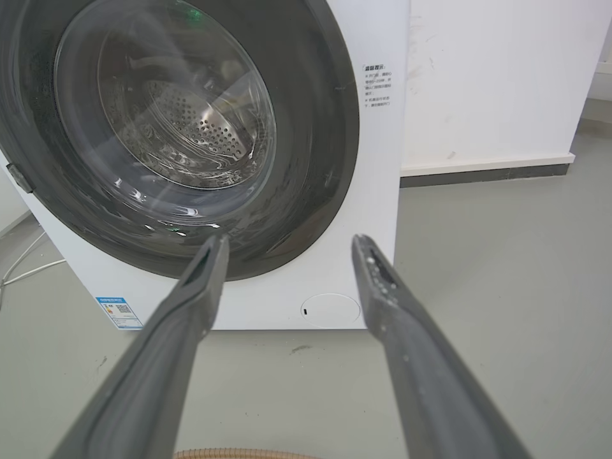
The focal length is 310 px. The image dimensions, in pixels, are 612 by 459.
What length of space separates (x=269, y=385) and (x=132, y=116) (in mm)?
538

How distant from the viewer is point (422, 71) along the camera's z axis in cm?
91.2

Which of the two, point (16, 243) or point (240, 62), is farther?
point (16, 243)

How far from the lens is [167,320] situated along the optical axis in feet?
0.264

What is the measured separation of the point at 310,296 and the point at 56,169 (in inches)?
18.42

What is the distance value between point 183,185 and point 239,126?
14.4cm

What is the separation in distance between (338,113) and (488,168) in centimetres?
94.1

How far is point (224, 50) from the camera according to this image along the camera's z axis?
14.34 inches

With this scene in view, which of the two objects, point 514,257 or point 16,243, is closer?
point 514,257

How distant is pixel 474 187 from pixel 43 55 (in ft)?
3.792

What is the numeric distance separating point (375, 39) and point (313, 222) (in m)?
0.223

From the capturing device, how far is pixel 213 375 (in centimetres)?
65.2

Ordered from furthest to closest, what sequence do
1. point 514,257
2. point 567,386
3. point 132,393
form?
point 514,257, point 567,386, point 132,393

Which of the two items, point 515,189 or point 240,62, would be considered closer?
point 240,62

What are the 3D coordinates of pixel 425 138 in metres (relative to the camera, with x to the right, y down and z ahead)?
(0.380, -0.292, 1.039)

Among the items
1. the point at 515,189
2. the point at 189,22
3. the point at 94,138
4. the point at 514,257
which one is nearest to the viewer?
the point at 189,22

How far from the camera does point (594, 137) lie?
126.2 cm

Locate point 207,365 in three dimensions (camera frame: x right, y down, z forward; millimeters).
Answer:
(-212, 292, 670)

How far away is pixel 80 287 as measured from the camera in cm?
92.2

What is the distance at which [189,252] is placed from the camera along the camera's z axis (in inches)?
19.60

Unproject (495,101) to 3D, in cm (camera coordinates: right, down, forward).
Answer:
(55.3, -37.8, 95.6)

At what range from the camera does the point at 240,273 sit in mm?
507

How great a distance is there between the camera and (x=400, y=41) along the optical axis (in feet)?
1.128
